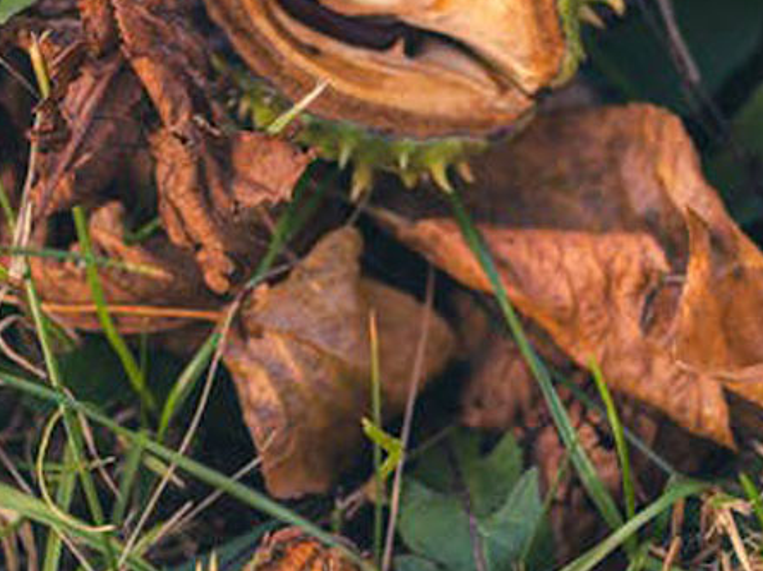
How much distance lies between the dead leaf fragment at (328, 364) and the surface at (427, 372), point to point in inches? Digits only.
0.6
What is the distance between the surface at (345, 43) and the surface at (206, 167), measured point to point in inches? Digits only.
1.0
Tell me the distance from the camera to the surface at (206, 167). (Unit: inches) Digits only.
12.6
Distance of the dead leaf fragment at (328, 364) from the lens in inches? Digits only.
12.8
